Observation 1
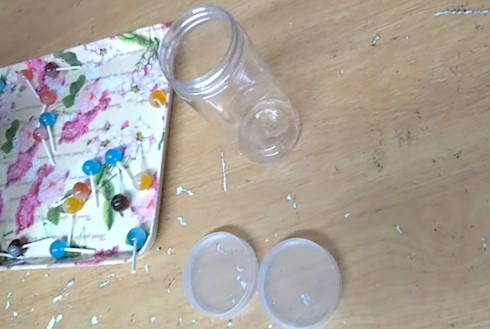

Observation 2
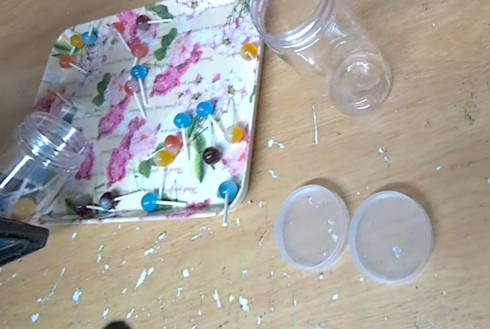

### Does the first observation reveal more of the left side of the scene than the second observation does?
no

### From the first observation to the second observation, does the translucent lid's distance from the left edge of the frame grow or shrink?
grow

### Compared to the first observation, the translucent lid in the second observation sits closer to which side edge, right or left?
right

